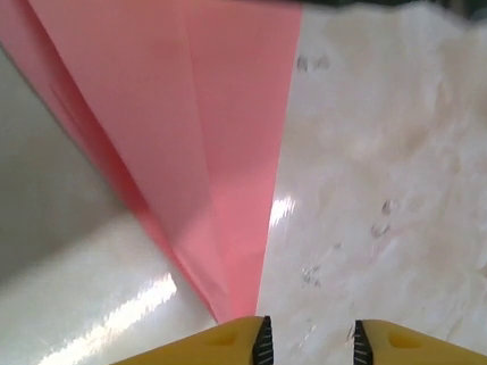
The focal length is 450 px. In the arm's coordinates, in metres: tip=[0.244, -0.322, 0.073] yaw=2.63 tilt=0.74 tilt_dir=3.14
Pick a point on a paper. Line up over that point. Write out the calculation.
Paper: at (179, 73)
Spot straight below the gripper: (193, 265)
Offset right in the image ≈ -0.003 m
Offset up in the image ≈ 0.059 m
Image right, in the arm's axes = (cos(yaw), sin(yaw)) = (cos(2.63), sin(2.63)) = (-0.872, 0.490)
Image up, in the arm's axes = (-sin(yaw), cos(yaw)) = (-0.490, -0.872)
Move = offset right * image right + offset up * image up = -0.003 * (-0.872, 0.490) + 0.059 * (-0.490, -0.872) = (-0.026, -0.053) m
Goal = tip + move = (0.244, -0.322) + (-0.026, -0.053) = (0.218, -0.375) m
Distance to move = sqrt((-0.026)^2 + (-0.053)^2) = 0.059 m
Lined up to begin with (within 0.02 m)? 0.059 >= 0.02, so no
